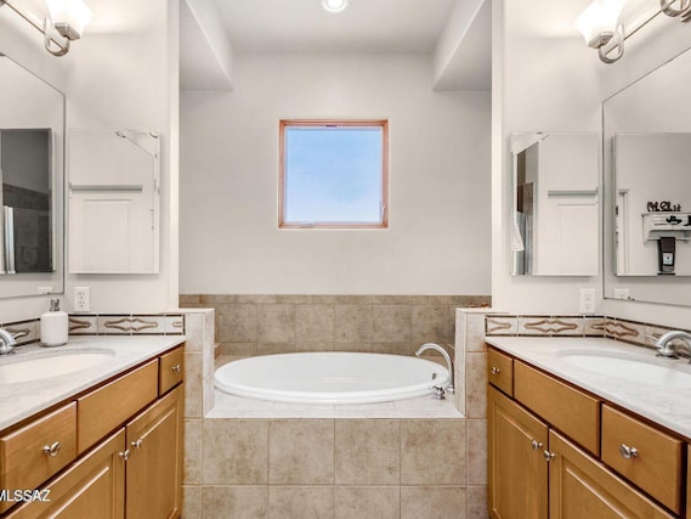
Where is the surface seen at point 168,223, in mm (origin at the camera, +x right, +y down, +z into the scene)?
(-856, -176, 1954)

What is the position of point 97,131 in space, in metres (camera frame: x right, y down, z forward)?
(-1.17, -0.60, 1.91)

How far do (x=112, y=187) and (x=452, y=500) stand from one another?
2142 millimetres

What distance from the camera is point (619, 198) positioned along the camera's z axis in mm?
1921

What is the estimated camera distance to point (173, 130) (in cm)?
200

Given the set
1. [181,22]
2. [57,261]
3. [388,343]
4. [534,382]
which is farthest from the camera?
[388,343]

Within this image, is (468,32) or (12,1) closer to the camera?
(12,1)

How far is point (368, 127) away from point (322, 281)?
128 cm

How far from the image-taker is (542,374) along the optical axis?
4.72 feet

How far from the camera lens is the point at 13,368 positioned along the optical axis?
1.39 metres

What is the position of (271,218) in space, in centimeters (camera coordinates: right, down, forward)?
(-58, -32, 319)

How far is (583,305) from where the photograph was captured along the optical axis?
197cm

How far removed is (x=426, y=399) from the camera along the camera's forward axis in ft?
7.00

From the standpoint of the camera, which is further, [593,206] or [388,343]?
[388,343]

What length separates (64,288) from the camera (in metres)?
1.88

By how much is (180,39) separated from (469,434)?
107 inches

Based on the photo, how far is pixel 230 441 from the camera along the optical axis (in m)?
1.87

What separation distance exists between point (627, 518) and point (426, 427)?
94 cm

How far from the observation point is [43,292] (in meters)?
1.77

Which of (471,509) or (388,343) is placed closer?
(471,509)

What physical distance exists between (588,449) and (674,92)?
4.62ft

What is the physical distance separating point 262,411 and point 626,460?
4.67 feet

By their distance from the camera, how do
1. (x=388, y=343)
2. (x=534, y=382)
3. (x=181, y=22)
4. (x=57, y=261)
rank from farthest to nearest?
(x=388, y=343) > (x=181, y=22) > (x=57, y=261) > (x=534, y=382)
